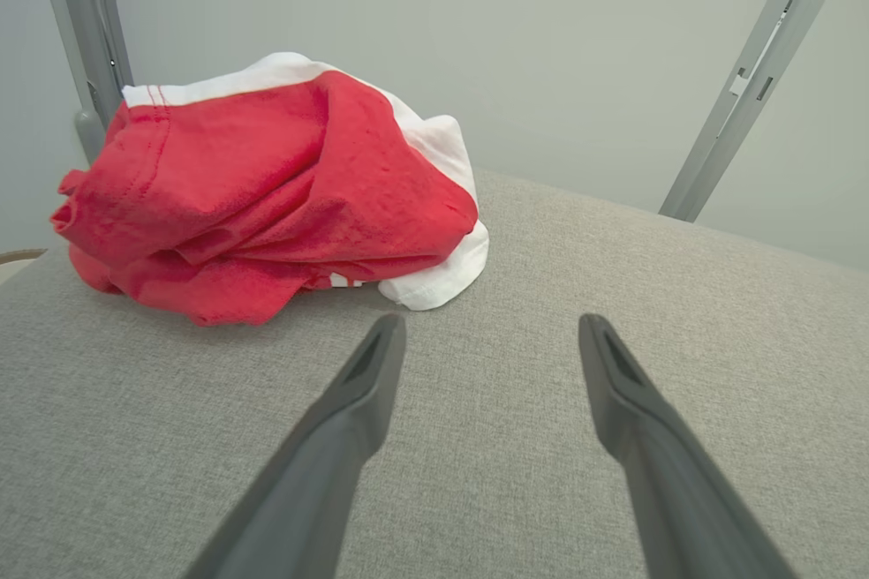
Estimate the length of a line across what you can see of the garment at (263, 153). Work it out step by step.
True size ≈ 13.8 cm
Edge pixels: (256, 62), (276, 312)
Size in pixels = sqrt((276 - 256)^2 + (312 - 62)^2) = 251 px
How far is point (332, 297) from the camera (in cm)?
26.6
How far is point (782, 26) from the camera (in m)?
0.61
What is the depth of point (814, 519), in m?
0.22
